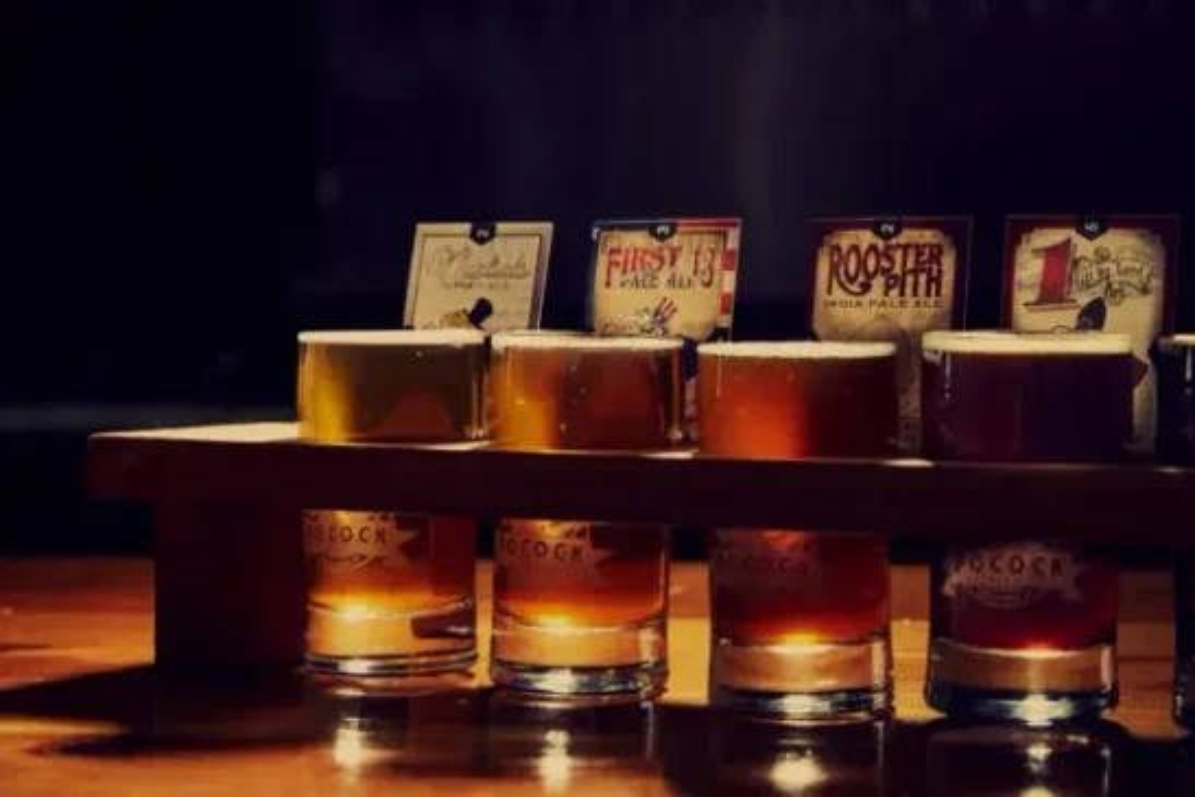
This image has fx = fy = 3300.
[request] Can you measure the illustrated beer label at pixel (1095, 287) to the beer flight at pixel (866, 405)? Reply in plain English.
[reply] Approximately 79 millimeters.
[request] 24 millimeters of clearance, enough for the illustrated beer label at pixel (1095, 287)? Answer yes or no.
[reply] No.
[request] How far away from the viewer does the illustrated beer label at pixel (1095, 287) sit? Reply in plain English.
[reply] Approximately 944 millimeters.
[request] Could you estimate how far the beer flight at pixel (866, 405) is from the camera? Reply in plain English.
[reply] It's roughly 917 millimeters from the lens.
